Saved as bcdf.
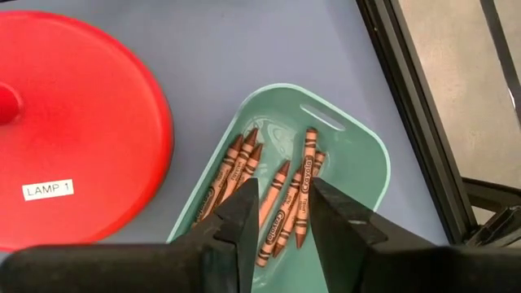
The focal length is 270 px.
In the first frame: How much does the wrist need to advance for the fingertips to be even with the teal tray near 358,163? about 7.1 centimeters
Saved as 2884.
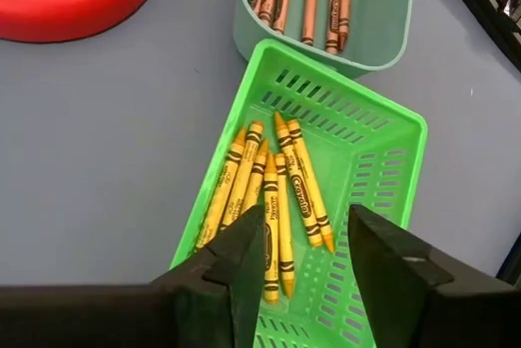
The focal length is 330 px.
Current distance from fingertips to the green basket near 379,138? about 12.6 centimeters
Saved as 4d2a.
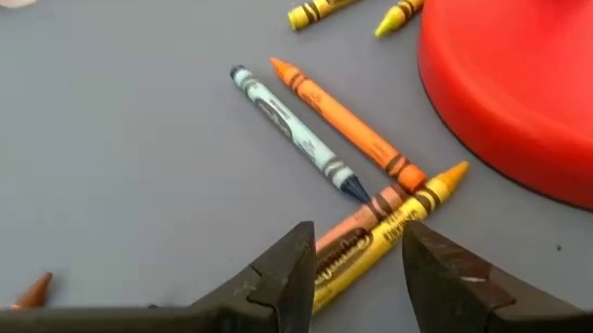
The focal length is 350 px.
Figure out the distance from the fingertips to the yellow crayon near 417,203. about 2.6 centimeters
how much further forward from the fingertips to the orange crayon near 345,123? about 4.4 centimeters
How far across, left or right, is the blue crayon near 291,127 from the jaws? left 2.6 centimeters
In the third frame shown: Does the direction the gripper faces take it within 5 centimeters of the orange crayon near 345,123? yes
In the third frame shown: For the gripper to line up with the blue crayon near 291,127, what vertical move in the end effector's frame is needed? up 2.6 centimeters
